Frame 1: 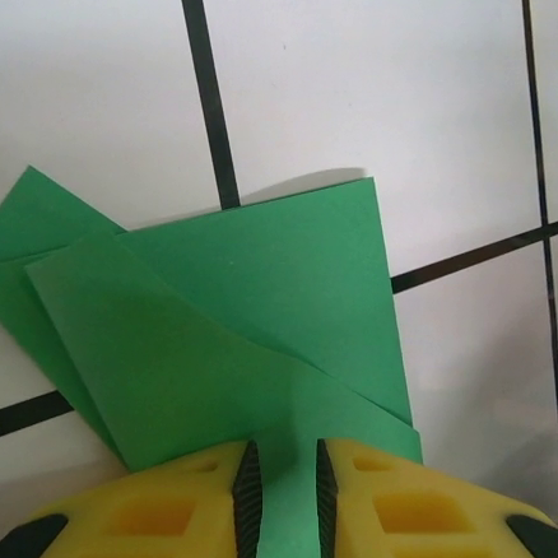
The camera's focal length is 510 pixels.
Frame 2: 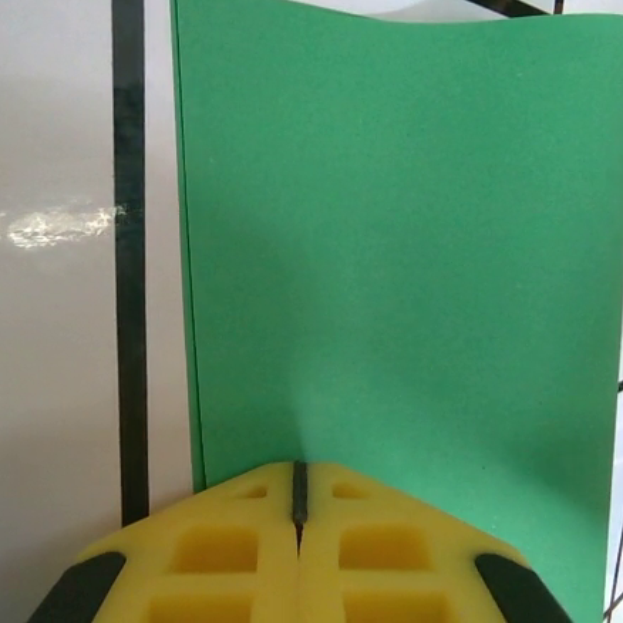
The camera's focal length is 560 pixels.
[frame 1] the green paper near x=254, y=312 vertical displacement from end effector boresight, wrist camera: Up 0.025 meters.
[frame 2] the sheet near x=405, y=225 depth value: 0.097 meters.
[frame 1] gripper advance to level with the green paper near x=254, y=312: 0.011 meters.
